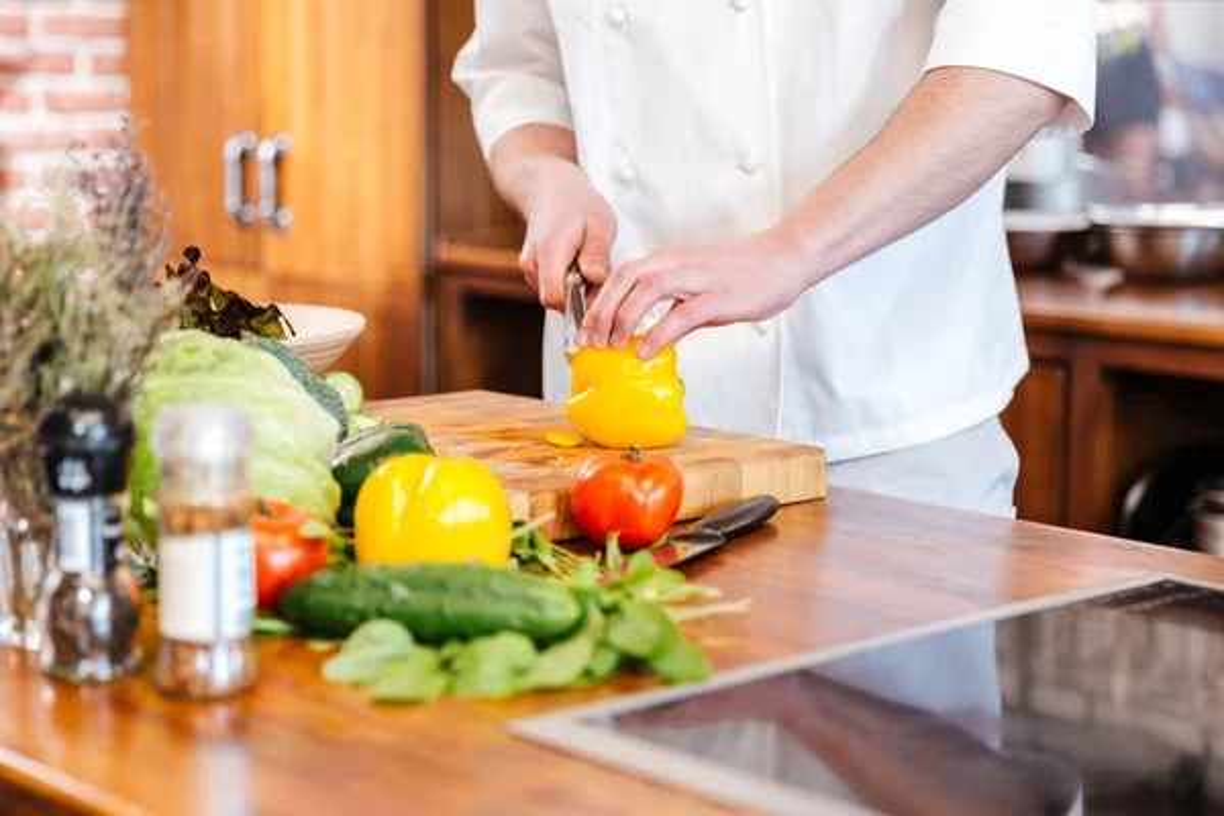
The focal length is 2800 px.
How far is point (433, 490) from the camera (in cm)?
169.2
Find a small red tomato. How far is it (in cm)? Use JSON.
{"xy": [627, 496], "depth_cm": 183.8}
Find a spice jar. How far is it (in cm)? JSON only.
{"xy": [205, 553], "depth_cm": 149.9}
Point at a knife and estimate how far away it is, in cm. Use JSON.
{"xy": [717, 531], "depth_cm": 186.0}
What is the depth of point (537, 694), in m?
1.55
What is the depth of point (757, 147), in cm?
240.2
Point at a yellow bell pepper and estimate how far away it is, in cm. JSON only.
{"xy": [433, 513], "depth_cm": 168.5}
